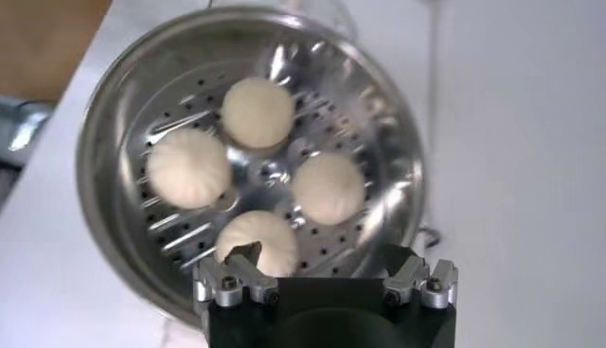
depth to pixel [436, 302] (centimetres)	14.5
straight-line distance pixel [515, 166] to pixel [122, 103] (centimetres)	61.4
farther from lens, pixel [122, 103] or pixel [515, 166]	pixel [515, 166]
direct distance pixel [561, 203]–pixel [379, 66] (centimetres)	48.1
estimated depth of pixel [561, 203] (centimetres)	55.9
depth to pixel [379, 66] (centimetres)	32.7
